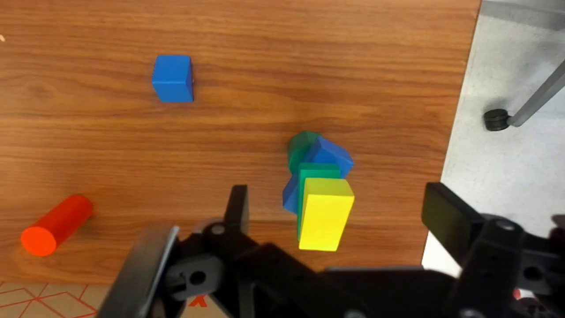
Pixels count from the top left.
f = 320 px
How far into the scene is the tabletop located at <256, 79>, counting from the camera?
The depth is 301 millimetres.

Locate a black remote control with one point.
I'd need a view that shows the black remote control, and this one doesn't.

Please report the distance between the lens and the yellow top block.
Roughly 227 millimetres.

